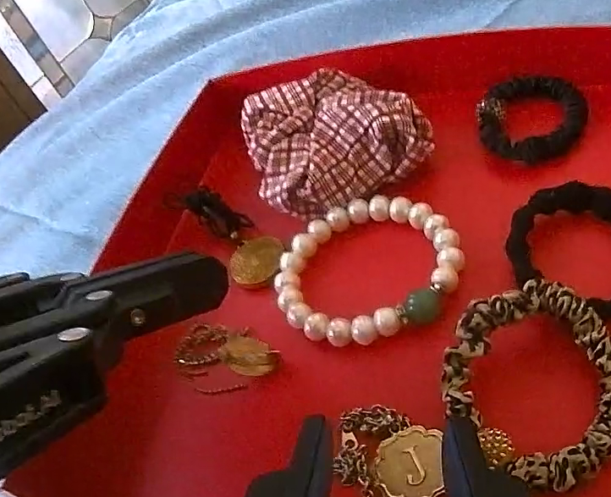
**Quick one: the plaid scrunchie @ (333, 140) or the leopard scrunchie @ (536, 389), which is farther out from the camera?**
The plaid scrunchie

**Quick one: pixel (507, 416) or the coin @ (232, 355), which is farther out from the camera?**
The coin @ (232, 355)

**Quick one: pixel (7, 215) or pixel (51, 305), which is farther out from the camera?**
Pixel (7, 215)

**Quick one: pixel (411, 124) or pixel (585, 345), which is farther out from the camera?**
Pixel (411, 124)

